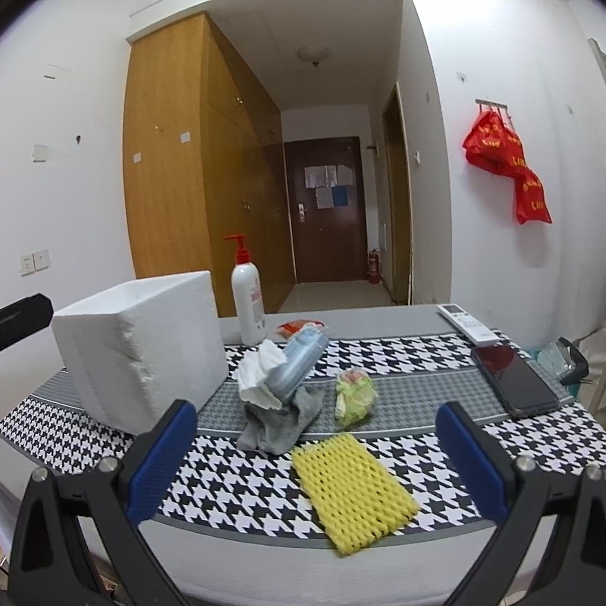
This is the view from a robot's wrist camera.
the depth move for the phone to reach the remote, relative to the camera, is farther
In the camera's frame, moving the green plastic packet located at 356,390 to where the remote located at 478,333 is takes 9.2 inches right, 2.1 inches up and 5.2 inches forward.
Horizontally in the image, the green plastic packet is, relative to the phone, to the left.
